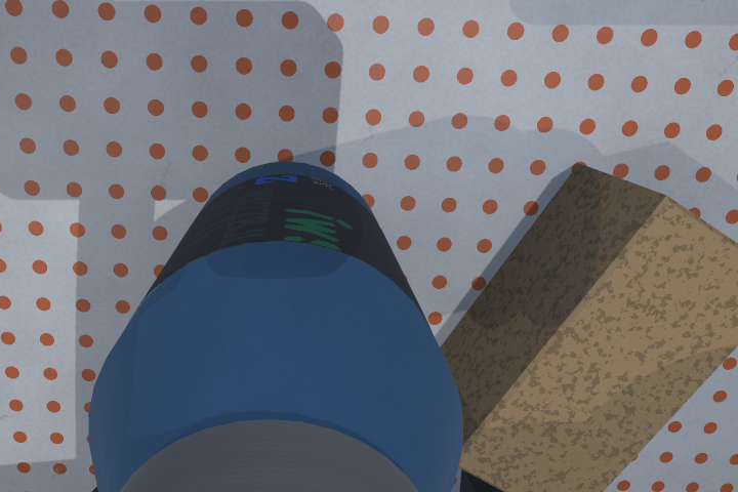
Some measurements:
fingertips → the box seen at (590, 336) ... 7.9 centimeters.
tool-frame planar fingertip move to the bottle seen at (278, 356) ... Left: 0.2 centimeters, up: 7.4 centimeters.
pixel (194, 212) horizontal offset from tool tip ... Left: 2.3 centimeters.
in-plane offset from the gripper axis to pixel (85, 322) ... Left: 5.0 centimeters, up: 4.1 centimeters.
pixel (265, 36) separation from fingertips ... 10.5 centimeters.
